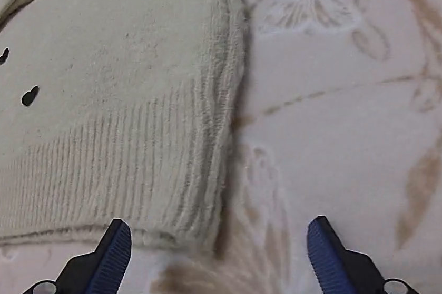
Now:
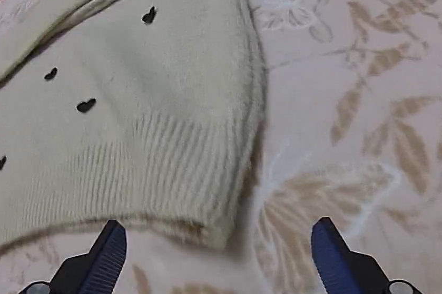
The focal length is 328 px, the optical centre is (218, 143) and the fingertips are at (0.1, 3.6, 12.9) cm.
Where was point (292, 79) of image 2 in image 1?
[330, 123]
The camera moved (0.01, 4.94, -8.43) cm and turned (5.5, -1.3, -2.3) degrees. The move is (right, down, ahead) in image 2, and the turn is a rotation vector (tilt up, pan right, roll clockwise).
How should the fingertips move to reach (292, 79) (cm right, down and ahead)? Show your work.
Same point in image 1: (330, 123)
Lens distortion: small
Without the rotation = (330, 123) rotated by (-5.5, 1.3, 2.3) degrees = (338, 159)
Parallax in y = 159 - 79 = 80 px
Pixels from centre = 159 - 143 = 16 px
Depth = (focal length × move down - pixels from centre × move ahead) / parallax = (328 × 4.94 - 16 × (-8.43)) / 80 = (1620.32 - (-134.88)) / 80 = 1755.2 / 80 = 21.9 cm
Right of the camera ≈ 5.1 cm
Down from the camera ≈ -4.5 cm
From the fingertips = (right, down, depth) - fingertips = (5.1, -4.5, 21.9) - (0.1, 3.6, 12.9) = (5.0, -8.1, 9.0) cm
Between the fingers? no
